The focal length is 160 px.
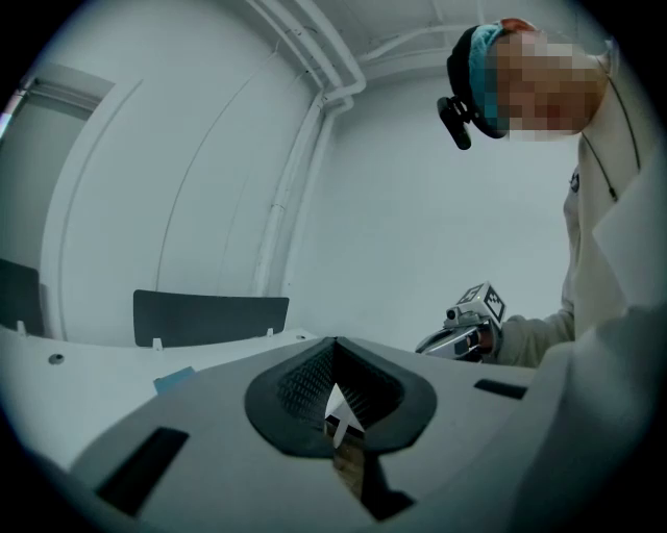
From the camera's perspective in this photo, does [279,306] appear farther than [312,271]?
No

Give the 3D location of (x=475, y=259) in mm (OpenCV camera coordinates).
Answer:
(810, -23, 727)

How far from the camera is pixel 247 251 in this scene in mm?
864

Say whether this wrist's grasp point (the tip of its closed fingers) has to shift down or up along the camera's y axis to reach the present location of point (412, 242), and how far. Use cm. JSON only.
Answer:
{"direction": "up", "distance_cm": 18.8}

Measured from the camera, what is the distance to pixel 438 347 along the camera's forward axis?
185 mm

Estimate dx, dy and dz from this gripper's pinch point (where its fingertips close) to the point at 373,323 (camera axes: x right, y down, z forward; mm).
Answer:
(237, 326, 837)

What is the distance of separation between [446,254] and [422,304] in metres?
0.328

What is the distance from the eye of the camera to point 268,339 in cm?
86.2

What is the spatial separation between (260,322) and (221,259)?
0.414 metres

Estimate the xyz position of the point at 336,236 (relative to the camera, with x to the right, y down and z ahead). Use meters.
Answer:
(0.009, -0.200, 1.153)

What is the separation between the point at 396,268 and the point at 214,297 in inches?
39.30

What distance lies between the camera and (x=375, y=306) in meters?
0.958

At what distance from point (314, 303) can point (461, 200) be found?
48.51 inches

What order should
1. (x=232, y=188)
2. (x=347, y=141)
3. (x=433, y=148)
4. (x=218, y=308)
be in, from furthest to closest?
(x=347, y=141) > (x=433, y=148) > (x=232, y=188) > (x=218, y=308)

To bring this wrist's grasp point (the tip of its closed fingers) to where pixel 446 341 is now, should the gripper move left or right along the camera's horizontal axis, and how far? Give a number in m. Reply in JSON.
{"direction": "right", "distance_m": 0.153}

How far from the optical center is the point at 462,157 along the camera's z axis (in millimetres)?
800

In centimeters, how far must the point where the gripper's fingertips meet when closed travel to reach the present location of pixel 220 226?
88.3

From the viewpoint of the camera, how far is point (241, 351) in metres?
0.662

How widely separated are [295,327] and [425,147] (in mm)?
1711

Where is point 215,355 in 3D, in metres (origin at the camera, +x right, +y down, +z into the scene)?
(-0.540, 0.416, 0.548)

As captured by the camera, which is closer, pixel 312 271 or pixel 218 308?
pixel 218 308

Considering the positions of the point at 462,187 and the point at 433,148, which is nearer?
the point at 462,187

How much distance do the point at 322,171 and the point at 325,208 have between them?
34.8 centimetres

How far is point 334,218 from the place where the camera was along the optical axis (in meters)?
1.186

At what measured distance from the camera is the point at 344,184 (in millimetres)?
1192

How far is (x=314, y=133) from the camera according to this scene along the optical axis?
3.746ft

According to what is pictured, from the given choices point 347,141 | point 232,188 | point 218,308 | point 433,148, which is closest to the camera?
point 218,308
